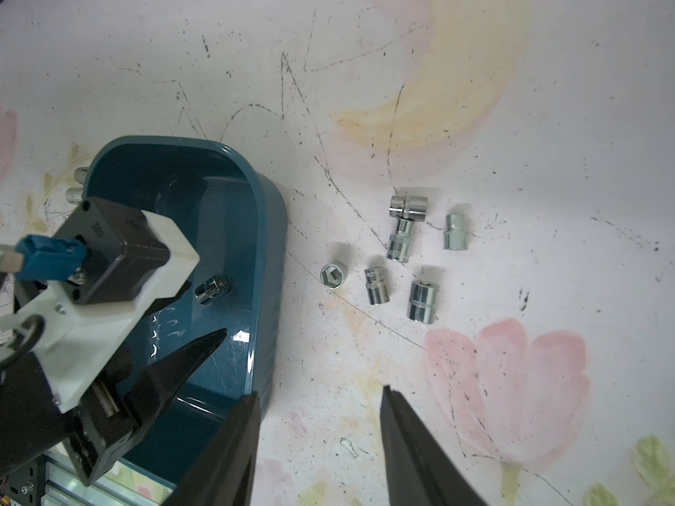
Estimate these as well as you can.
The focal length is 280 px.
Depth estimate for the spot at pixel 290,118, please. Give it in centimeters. Around 23.5cm.
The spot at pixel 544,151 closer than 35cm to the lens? yes
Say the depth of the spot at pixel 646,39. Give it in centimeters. I'd say 18.1cm.
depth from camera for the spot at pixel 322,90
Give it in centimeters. Roughly 22.7cm.
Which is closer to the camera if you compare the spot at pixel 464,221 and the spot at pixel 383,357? The spot at pixel 464,221 sits closer.
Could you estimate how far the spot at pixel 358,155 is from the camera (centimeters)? Approximately 22.5cm.
